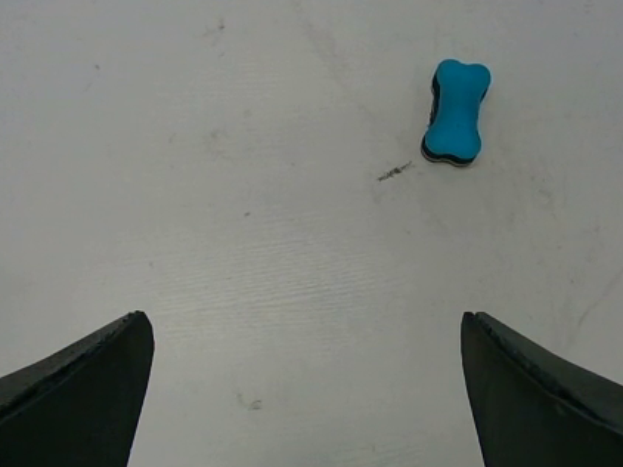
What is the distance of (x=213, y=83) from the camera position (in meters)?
0.430

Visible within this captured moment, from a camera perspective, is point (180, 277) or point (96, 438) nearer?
point (96, 438)

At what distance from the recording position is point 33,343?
392 millimetres

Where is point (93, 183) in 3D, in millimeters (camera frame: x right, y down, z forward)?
(-153, -35, 415)

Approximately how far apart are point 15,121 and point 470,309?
35.0 centimetres

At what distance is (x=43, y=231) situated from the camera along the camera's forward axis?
40.8 centimetres

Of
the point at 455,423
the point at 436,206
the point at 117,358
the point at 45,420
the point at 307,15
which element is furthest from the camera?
the point at 307,15

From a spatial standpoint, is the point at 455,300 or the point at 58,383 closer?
the point at 58,383

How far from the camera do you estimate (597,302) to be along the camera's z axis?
393 mm

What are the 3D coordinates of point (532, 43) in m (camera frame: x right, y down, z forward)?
(0.166, -0.142, 0.434)

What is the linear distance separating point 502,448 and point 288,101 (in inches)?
13.66

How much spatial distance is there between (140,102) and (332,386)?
244mm

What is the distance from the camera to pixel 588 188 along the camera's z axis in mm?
410

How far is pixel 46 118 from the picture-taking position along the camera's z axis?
42.6 cm

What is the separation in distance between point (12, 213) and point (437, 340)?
0.308m

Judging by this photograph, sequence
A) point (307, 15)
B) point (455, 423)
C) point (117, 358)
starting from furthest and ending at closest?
point (307, 15) > point (455, 423) > point (117, 358)

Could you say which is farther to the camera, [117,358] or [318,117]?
[318,117]

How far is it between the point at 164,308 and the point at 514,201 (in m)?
0.255

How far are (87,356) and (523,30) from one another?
1.385ft

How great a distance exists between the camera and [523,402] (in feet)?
0.330

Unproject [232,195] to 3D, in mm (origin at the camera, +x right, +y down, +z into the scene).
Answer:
(-55, -26, 412)

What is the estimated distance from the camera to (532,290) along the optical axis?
39.5cm

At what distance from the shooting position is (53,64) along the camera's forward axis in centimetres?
43.5
